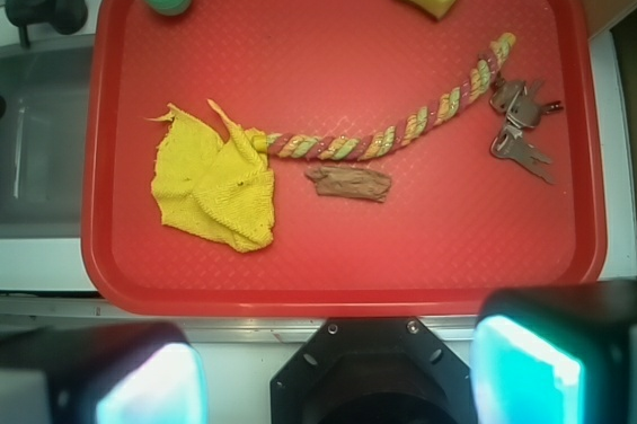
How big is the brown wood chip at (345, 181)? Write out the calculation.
Physical span ≈ 6.6 cm
Edge pixels: (306, 177), (390, 187)
Apparent span = √((390 − 306)² + (187 − 177)²) = 85 px
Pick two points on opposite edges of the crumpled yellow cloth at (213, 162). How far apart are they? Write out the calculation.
Physical span ≈ 11.0 cm
Edge pixels: (212, 240), (214, 102)
Apparent span = √((214 − 212)² + (240 − 102)²) = 138 px
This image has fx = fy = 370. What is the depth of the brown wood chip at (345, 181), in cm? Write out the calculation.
Depth = focal length × physical span ÷ apparent span = 370 × 6.6 ÷ 85 = 28.7 cm
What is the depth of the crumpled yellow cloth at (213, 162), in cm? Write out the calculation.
Depth = focal length × physical span ÷ apparent span = 370 × 11.0 ÷ 138 = 29.5 cm
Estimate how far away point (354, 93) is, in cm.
30.1
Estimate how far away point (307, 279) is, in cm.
28.9
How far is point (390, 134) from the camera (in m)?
0.283
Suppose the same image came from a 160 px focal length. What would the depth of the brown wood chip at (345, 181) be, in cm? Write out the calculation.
Depth = focal length × physical span ÷ apparent span = 160 × 6.6 ÷ 85 = 12.4 cm
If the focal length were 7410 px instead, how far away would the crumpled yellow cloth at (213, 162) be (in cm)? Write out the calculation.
Depth = focal length × physical span ÷ apparent span = 7410 × 11.0 ÷ 138 = 590.7 cm
